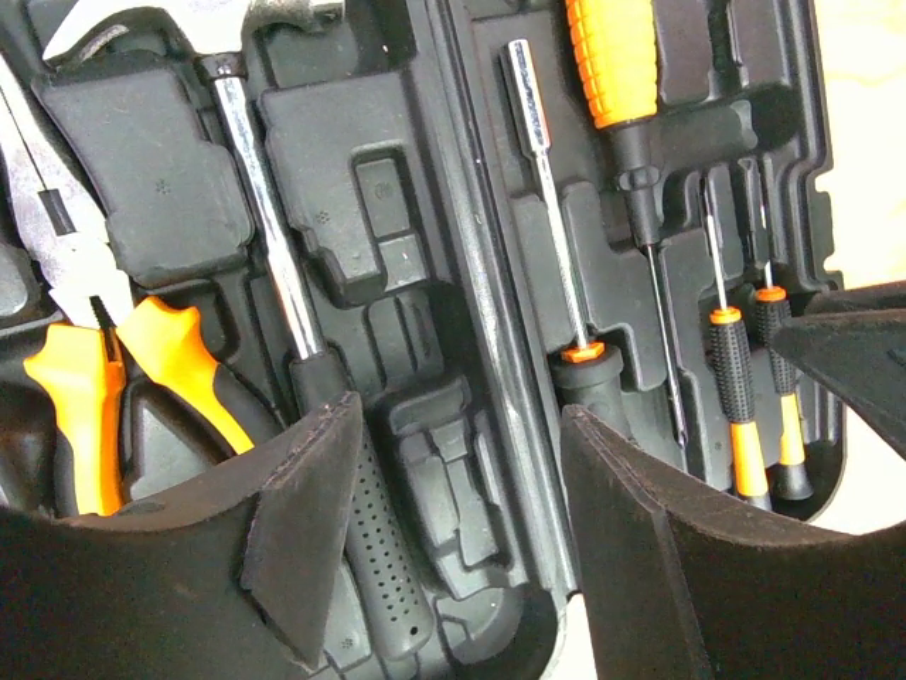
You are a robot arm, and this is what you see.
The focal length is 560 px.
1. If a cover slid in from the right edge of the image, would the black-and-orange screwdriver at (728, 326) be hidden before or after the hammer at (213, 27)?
before
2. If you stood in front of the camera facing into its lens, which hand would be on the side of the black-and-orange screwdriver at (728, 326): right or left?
left
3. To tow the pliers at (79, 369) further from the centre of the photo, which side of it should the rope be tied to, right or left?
left
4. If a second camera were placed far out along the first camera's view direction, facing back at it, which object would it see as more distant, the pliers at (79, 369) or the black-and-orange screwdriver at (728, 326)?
the pliers
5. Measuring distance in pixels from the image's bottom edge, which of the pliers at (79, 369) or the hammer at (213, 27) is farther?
the hammer
